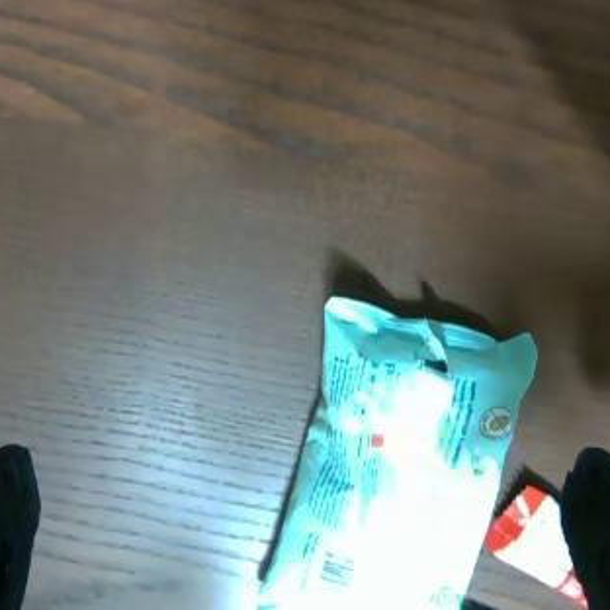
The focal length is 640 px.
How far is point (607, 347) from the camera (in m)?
0.258
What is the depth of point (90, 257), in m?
0.252
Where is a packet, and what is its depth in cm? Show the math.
Location: (409, 444)
Edge pixels: (303, 433), (501, 481)
Span in pixels = sqrt((501 - 303)^2 + (481 - 433)^2) = 204 px
Real span: about 7.7 cm
Distance from the camera = focal length * real span / span in pixels = 640 * 7.7 / 204 = 24.2 cm
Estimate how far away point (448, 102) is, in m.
0.249
